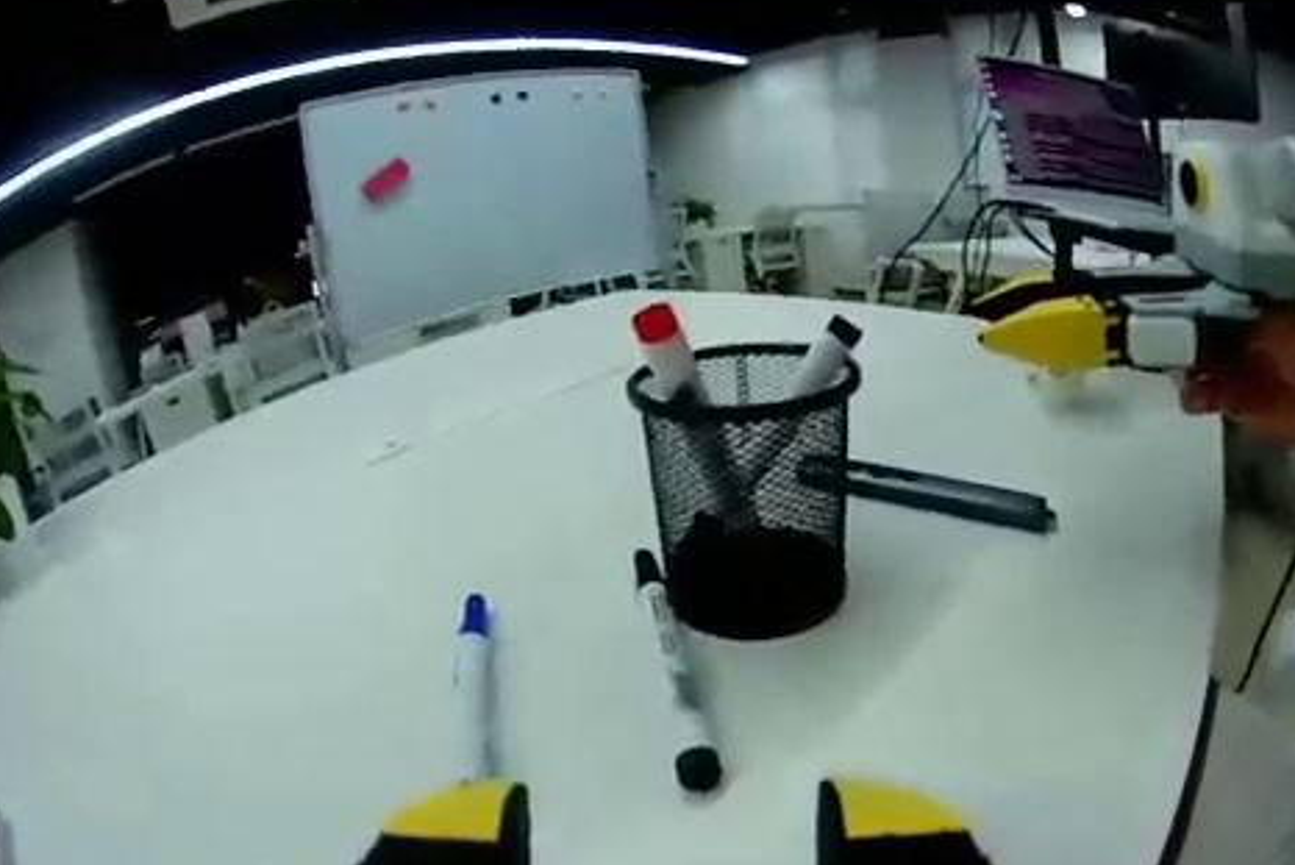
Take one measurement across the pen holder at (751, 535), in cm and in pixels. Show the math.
True size ≈ 12.6 cm
Edges: (743, 346), (743, 638)
Apparent size = 638 − 346 = 292 px
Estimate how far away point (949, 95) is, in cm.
342.5
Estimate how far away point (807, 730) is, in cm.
18.2
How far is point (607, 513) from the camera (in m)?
0.337
